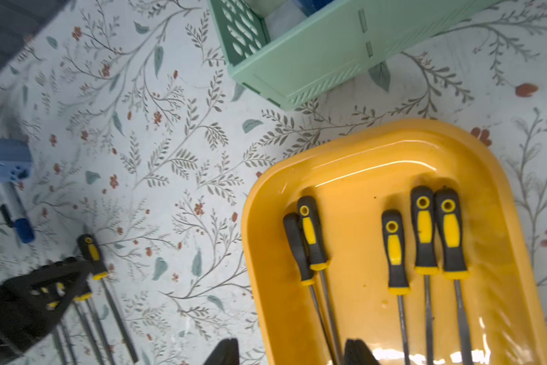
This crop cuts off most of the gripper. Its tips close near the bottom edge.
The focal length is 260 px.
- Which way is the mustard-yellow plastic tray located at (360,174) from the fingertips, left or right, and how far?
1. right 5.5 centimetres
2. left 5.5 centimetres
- 1. right 5.5 centimetres
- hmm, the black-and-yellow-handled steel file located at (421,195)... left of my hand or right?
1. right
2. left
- 1. right
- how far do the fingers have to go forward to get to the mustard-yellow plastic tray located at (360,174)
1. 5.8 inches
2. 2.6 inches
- 1. 5.8 inches
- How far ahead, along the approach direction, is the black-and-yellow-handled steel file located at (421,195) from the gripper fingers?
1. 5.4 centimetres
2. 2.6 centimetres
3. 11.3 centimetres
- 3. 11.3 centimetres
